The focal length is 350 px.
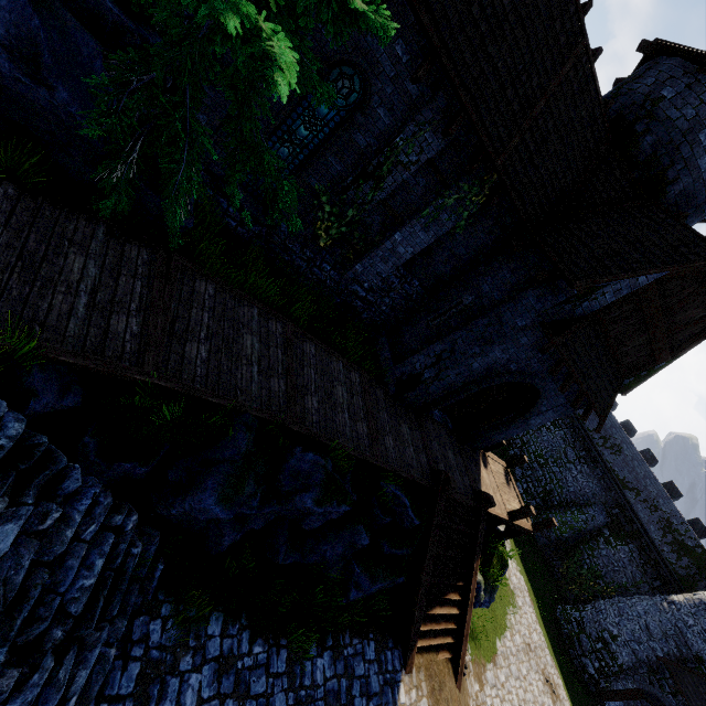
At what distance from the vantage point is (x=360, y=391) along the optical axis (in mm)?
9953

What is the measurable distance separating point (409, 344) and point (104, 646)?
996 centimetres

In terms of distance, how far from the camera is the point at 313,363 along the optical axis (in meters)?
8.80

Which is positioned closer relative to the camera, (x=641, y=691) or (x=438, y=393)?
(x=438, y=393)

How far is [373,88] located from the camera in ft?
24.9

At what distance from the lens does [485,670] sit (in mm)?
14875

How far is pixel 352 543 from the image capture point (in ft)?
25.0

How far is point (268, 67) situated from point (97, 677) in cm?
766

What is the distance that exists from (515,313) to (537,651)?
20.8 m

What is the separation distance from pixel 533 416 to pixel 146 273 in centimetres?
1331

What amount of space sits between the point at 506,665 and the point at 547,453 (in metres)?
21.5

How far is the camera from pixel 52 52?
13.3 feet

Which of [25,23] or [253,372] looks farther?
[253,372]

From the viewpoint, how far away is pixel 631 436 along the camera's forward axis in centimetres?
3391

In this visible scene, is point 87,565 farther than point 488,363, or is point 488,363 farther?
point 488,363

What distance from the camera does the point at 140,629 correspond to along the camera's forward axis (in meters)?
5.29

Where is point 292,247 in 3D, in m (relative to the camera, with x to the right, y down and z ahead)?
(-1.71, -2.99, 10.02)

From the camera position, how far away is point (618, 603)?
23.7m

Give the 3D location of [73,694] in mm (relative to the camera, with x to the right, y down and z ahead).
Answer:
(-3345, 4084, 4223)

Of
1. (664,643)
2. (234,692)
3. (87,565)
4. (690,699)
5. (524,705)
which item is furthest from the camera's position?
(664,643)

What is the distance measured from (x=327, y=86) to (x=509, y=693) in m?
22.7

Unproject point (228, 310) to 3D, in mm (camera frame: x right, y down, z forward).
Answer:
(-2569, -879, 7309)

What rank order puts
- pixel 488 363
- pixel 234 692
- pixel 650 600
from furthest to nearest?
pixel 650 600
pixel 488 363
pixel 234 692
